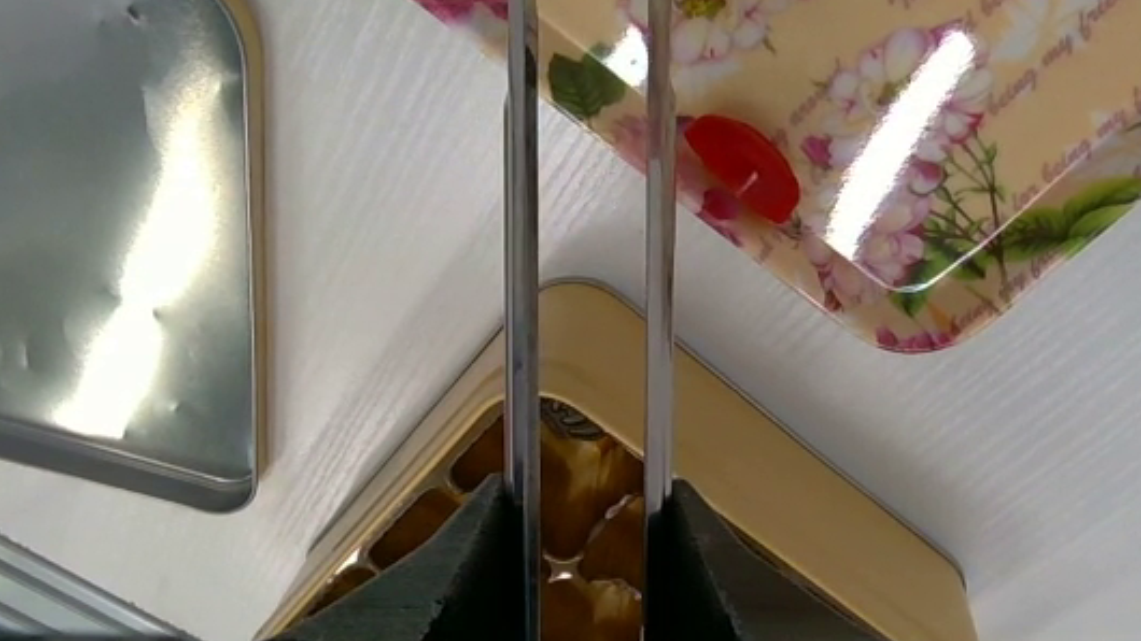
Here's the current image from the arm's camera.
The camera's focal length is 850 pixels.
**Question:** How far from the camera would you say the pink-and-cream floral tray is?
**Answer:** 7.6 in

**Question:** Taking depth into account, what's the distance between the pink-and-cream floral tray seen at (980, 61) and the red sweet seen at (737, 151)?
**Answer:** 2.3 in

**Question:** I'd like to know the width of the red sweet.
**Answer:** 0.6 in

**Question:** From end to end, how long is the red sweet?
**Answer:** 1.3 in

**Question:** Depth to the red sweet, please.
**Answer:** 8.0 in

